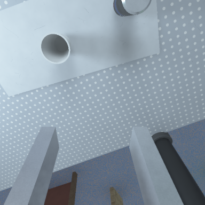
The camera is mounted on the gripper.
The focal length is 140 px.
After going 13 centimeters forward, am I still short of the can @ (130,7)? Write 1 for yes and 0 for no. 1
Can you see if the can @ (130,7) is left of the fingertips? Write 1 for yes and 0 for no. 0
